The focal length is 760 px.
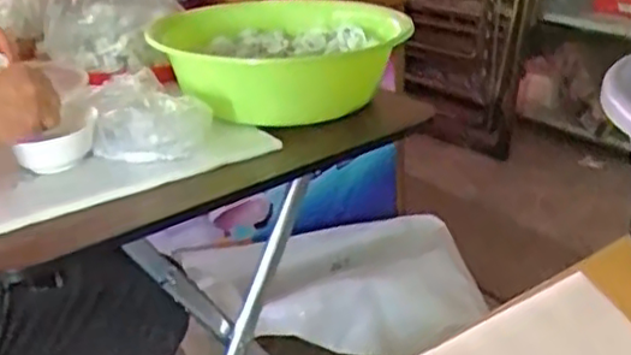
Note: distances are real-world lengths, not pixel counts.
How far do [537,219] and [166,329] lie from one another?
1.243 metres

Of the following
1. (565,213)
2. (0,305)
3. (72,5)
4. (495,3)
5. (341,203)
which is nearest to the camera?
(0,305)

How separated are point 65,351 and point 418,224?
1067 mm

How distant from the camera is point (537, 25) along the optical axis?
96.83 inches

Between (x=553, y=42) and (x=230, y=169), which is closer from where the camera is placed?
(x=230, y=169)

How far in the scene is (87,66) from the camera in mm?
1136

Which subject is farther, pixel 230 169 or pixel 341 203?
pixel 341 203

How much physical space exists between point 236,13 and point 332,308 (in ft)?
1.979

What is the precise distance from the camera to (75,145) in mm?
850

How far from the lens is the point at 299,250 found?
1648 millimetres

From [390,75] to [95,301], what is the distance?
3.309 feet

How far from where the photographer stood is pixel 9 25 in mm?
1162

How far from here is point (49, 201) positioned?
81.6 centimetres

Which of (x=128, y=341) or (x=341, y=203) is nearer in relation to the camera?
(x=128, y=341)

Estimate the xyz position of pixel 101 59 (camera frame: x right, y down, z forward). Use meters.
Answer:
(-0.310, -0.171, 1.094)

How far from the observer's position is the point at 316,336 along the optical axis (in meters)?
1.438

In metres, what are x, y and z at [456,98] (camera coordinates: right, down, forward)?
(0.407, -0.230, 2.201)

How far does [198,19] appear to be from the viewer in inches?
40.05

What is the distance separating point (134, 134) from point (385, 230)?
99.2cm

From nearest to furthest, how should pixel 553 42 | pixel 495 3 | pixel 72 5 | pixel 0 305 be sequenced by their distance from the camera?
pixel 0 305 → pixel 72 5 → pixel 495 3 → pixel 553 42

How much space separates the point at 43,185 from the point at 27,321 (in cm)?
15.3

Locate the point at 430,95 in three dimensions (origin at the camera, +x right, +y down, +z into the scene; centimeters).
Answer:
(33.0, -23.4, 217.3)

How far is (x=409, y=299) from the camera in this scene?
58.16 inches
